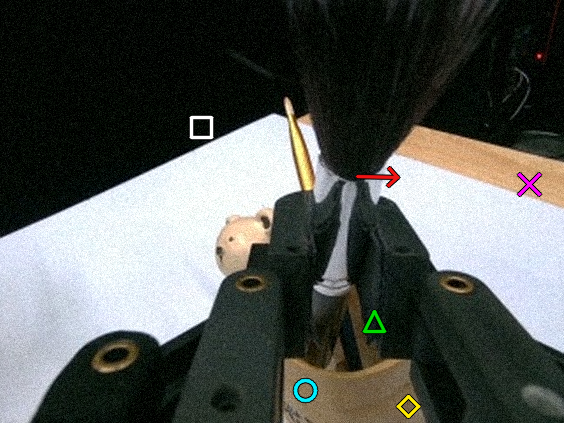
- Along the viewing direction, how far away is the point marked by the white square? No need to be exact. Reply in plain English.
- Seen from the camera, the point marked by the white square lies at a depth of 103 centimetres.
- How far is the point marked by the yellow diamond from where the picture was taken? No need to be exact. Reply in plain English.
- The distance between the lens and the point marked by the yellow diamond is 12 centimetres.
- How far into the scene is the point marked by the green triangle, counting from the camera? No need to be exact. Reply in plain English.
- The camera sees the point marked by the green triangle at a depth of 8 centimetres.
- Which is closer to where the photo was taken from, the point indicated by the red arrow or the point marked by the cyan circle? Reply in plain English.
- Between the point indicated by the red arrow and the point marked by the cyan circle, the lens is nearest to the point marked by the cyan circle.
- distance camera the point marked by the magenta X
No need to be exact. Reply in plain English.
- The scene depth at the point marked by the magenta X is 32 centimetres.
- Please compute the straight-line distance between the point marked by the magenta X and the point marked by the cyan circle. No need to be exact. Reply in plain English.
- A straight line from the point marked by the magenta X to the point marked by the cyan circle would be 31 centimetres long.
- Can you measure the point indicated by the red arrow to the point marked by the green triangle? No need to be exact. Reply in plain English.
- Measured in 3D, the distance from the point indicated by the red arrow to the point marked by the green triangle is 27 centimetres.
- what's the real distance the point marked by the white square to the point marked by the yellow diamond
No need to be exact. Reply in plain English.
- As the crow flies, the point marked by the white square to the point marked by the yellow diamond is 98 centimetres.
